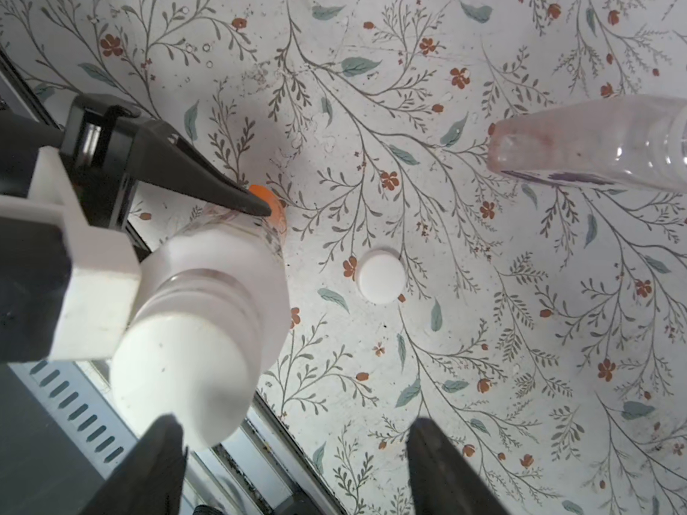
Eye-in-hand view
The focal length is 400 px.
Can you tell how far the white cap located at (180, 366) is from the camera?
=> 12 centimetres.
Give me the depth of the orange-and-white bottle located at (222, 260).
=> 15 centimetres.
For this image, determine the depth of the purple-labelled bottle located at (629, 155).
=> 23 centimetres.
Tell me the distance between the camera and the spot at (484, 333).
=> 37 centimetres.
